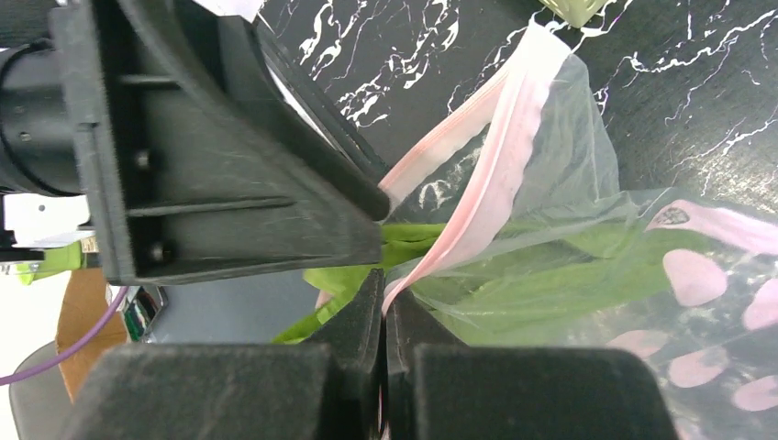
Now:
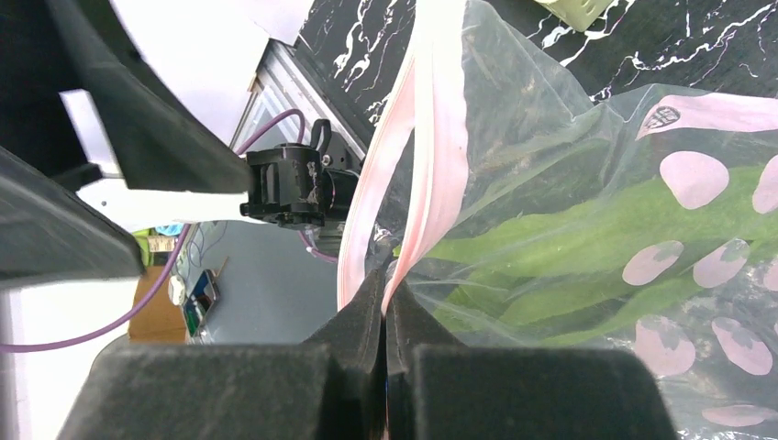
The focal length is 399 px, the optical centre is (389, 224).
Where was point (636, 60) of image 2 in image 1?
[634, 61]
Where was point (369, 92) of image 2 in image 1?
[340, 81]
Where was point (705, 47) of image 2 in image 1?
[707, 51]
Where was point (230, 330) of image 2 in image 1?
[181, 336]
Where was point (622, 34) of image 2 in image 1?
[620, 32]
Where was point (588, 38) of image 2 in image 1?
[584, 34]
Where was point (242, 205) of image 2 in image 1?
hidden
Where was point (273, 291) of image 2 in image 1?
[231, 297]
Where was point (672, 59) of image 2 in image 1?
[673, 61]
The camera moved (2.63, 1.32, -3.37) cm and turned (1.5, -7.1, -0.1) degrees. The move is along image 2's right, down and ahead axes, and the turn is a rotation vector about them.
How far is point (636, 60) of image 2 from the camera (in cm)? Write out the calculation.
In image 1: (634, 61)
Lens distortion: small
Corrected for the turn = (634, 61) rotated by (-1.5, 7.1, 0.1) degrees = (705, 59)
Disparity in x = 705 - 636 = 69 px
Pixels from centre = 705 - 389 = 316 px
Depth = (focal length * move right - pixels from centre * move ahead) / disparity = (399 * 2.63 - 316 * (-3.37)) / 69 = (1049.37 - (-1064.92)) / 69 = 2114.29 / 69 = 30.6 cm
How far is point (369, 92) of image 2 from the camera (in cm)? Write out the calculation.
In image 1: (340, 81)
Lens distortion: small
Corrected for the turn = (340, 81) rotated by (-1.5, 7.1, 0.1) degrees = (390, 94)
Disparity in x = 390 - 369 = 21 px
Pixels from centre = 390 - 389 = 1 px
Depth = (focal length * move right - pixels from centre * move ahead) / disparity = (399 * 2.63 - 1 * (-3.37)) / 21 = (1049.37 - (-3.37)) / 21 = 1052.74 / 21 = 50.1 cm
